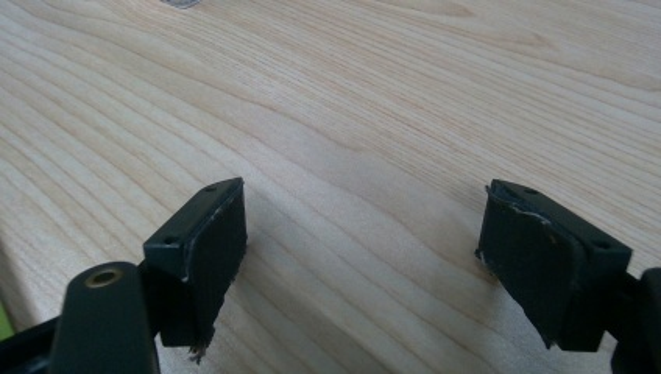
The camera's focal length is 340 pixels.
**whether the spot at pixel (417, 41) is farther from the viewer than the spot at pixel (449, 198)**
Yes.

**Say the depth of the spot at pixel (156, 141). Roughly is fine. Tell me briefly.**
Close to 12 centimetres.

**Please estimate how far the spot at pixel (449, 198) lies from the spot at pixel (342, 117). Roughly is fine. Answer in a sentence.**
The distance is about 5 centimetres.

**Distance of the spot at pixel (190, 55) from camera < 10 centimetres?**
No.

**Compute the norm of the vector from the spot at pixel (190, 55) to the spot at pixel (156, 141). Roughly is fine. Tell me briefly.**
Approximately 5 centimetres.

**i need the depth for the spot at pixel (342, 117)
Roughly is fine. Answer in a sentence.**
It's roughly 13 centimetres from the lens.

